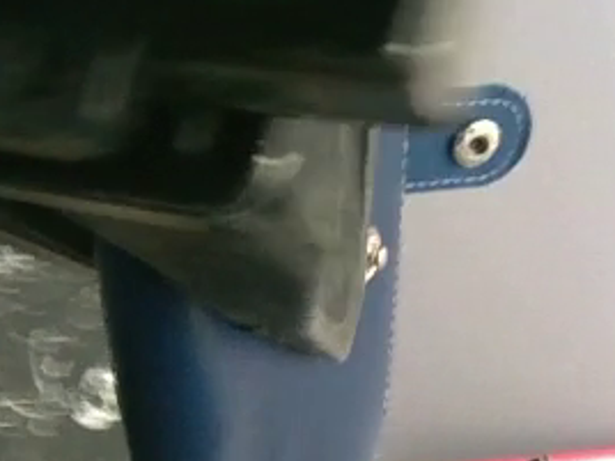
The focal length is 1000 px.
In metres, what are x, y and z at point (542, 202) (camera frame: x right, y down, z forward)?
(0.147, -0.016, 0.632)

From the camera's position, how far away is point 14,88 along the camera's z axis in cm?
5.9

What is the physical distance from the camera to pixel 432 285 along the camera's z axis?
68.2 cm

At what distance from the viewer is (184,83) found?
0.059 meters

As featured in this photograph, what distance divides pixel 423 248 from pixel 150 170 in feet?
2.022

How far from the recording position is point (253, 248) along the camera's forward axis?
7.8 centimetres

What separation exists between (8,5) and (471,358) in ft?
2.125

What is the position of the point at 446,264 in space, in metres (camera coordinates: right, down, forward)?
(0.093, 0.025, 0.673)

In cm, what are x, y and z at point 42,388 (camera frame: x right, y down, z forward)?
(-14.4, 8.6, 53.3)

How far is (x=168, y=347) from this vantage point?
0.107 metres

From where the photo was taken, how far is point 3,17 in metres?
0.060

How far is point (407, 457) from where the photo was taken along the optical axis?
734mm

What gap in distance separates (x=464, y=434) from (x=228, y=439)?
61.6 cm

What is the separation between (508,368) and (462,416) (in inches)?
2.13

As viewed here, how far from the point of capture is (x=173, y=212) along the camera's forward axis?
0.066m

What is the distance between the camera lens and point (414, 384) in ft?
2.336

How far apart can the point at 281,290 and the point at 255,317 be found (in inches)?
0.54

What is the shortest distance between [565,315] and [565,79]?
15.2 centimetres
